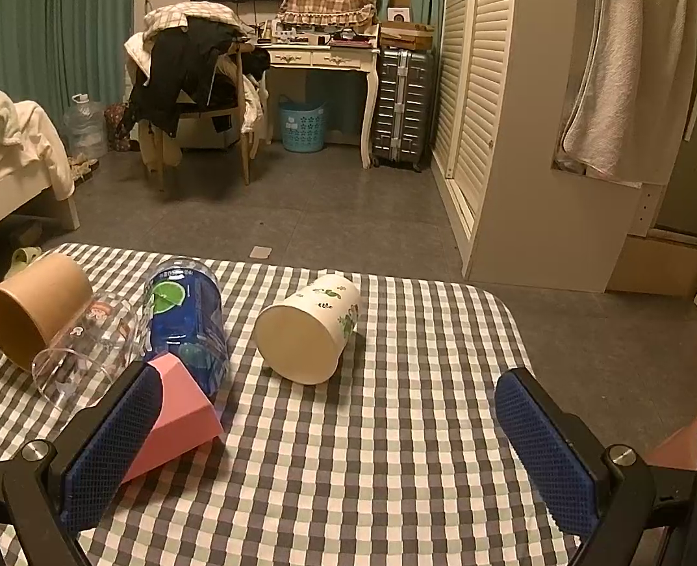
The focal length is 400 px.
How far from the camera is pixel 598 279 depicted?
53.76 inches

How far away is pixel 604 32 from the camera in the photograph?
854mm

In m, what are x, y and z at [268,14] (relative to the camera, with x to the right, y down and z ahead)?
(-0.527, -1.800, 2.221)

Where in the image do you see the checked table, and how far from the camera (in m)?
(363, 464), 0.263 m

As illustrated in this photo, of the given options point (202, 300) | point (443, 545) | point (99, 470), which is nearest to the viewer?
point (99, 470)

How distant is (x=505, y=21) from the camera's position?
115.5 cm

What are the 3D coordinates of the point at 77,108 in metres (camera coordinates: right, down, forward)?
(-1.838, -1.154, 2.068)

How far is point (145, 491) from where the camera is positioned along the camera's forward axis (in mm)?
218

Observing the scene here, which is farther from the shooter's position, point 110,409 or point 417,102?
point 417,102

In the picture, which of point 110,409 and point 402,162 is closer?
point 110,409

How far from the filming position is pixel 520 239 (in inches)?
51.26

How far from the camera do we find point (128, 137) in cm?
239.7

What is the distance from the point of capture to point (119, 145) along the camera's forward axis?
2.44 m

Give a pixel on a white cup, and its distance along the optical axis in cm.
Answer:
(308, 328), 29.4 cm

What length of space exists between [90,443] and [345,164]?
2.44 meters

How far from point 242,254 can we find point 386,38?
1.54 m

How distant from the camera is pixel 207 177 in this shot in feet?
6.85

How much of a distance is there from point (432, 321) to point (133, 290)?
0.32 meters

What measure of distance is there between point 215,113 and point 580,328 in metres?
1.84
